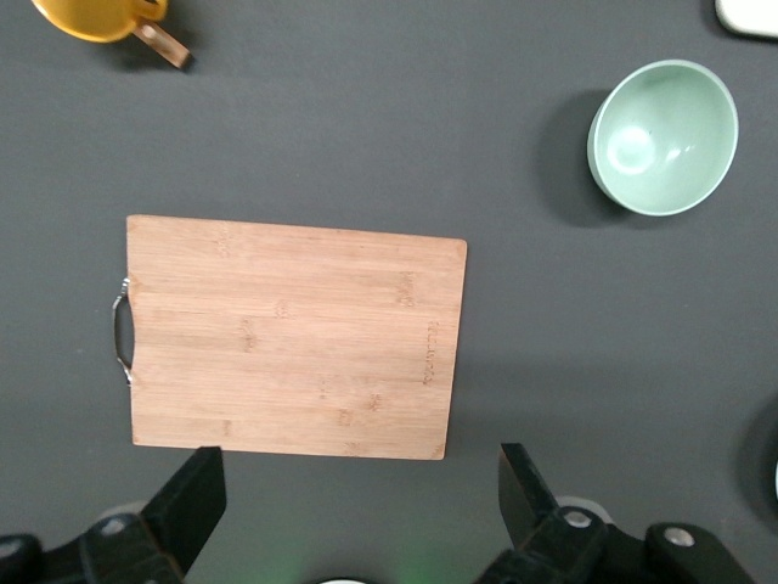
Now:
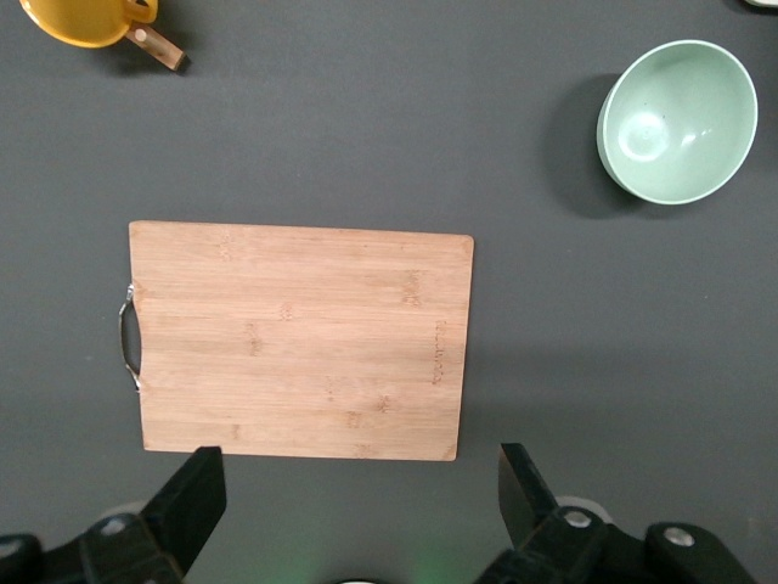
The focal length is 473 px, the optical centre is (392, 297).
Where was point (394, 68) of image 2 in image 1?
[395, 75]
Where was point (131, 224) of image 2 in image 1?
[130, 218]
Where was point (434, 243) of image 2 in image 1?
[429, 246]
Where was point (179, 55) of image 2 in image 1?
[184, 53]
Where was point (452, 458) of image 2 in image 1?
[440, 457]
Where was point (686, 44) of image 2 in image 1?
[672, 65]
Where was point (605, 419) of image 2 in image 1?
[589, 421]
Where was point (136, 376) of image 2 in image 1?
[128, 370]
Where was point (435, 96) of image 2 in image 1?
[434, 104]
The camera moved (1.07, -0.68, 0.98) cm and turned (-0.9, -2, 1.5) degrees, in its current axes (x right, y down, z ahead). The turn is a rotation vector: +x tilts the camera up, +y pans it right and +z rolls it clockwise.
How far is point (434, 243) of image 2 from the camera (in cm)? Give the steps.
Match in image 1: (429, 246)
Lens distortion: small
Corrected for the turn = (429, 246) rotated by (0.9, 2, -1.5) degrees = (444, 237)
Parallax in x = 444 - 434 = 10 px
Pixels from centre = 444 - 392 = 52 px
Depth = (focal length · move right - pixels from centre · move ahead) / parallax = (473 · 1.07 - 52 · 0.98) / 10 = (506.11 - 50.96) / 10 = 455.15 / 10 = 45.5 cm
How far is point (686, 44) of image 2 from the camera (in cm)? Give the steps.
Match in image 1: (672, 65)
Lens distortion: small
Corrected for the turn = (672, 65) rotated by (0.9, 2, -1.5) degrees = (691, 43)
Parallax in x = 691 - 686 = 5 px, too small to triangulate
Depth ≈ 39.0 cm
